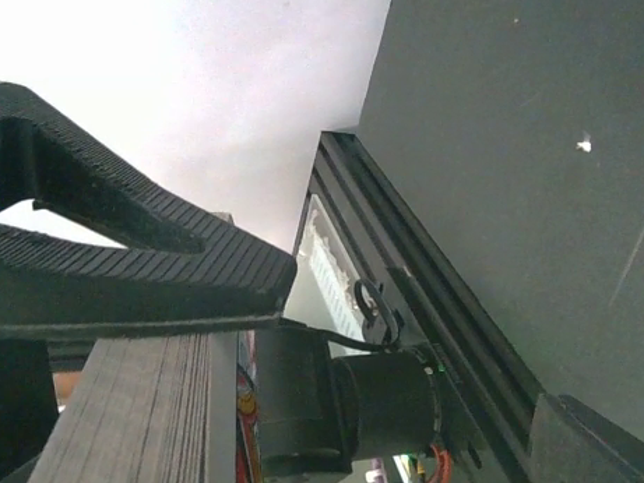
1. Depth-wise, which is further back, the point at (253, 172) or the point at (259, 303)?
point at (253, 172)
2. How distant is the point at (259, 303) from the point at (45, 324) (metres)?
0.030
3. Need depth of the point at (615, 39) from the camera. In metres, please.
0.232
